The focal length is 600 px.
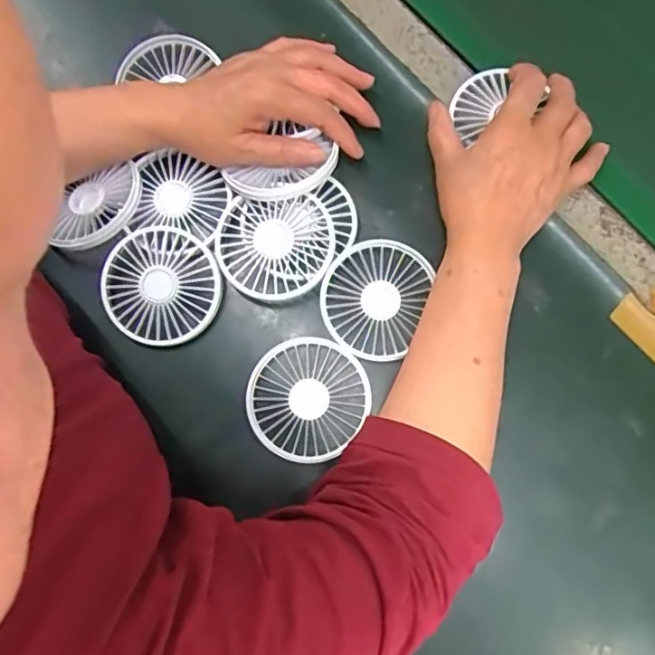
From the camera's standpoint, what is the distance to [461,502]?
0.360m

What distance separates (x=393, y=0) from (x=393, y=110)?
0.105m

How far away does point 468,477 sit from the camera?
1.212 feet

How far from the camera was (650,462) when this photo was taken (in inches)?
16.80

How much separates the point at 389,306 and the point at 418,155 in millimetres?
125

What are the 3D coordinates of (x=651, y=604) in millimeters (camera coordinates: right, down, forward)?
(220, 188, 405)

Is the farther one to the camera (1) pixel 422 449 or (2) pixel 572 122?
(2) pixel 572 122

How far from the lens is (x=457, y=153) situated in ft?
1.435

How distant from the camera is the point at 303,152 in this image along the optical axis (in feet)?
1.432

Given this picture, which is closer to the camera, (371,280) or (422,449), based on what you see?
(422,449)

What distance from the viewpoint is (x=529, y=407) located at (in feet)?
1.447

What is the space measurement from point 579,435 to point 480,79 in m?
0.283

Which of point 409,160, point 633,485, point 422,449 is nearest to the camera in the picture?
point 422,449

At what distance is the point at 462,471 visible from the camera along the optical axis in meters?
0.370

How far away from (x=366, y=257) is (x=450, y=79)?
0.549ft

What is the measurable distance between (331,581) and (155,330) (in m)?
0.244

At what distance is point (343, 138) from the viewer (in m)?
0.444

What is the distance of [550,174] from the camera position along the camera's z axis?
43.0 centimetres

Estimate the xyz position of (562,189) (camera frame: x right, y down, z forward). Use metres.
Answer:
(0.174, -0.102, 0.441)

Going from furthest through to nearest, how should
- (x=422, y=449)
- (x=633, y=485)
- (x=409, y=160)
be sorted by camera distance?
(x=409, y=160) → (x=633, y=485) → (x=422, y=449)

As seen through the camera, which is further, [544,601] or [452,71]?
[452,71]

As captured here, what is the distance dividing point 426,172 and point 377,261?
84 mm

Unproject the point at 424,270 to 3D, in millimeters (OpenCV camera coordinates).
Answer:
(74, -44, 455)
